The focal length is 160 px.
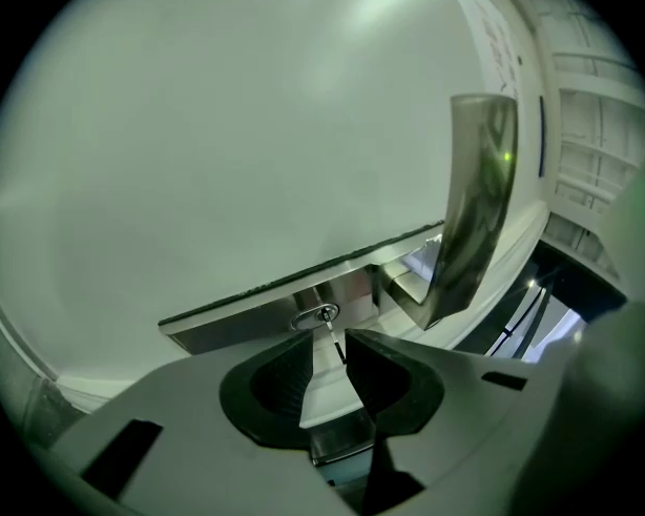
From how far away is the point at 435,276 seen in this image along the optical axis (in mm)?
71

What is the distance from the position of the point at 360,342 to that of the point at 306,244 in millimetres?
66

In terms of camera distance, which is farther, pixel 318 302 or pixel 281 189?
pixel 318 302

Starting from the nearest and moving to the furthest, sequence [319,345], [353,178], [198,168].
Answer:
[198,168] < [353,178] < [319,345]

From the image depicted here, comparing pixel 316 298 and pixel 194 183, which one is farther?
pixel 316 298

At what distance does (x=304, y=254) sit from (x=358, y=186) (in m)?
0.054

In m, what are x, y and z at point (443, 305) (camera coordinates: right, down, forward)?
(0.065, 0.026, 0.071)

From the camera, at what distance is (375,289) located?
0.383 feet

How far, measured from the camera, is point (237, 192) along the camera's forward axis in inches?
2.88

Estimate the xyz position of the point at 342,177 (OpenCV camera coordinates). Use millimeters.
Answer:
(12, -47, 85)

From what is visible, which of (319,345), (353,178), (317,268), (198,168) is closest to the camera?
(198,168)

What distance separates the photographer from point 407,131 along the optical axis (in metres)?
0.079

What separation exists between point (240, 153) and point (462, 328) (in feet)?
1.042

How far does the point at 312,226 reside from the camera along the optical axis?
0.306 feet

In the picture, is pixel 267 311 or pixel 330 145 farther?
pixel 267 311

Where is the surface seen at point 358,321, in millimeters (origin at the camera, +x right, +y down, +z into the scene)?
(31, 55, 130)

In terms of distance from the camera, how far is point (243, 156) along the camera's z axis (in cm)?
6.6

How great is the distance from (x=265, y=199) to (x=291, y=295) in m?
0.060

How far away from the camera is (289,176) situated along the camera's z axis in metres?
0.077

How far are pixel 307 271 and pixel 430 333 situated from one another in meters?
0.167

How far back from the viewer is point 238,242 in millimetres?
84

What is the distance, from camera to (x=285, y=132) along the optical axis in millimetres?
66
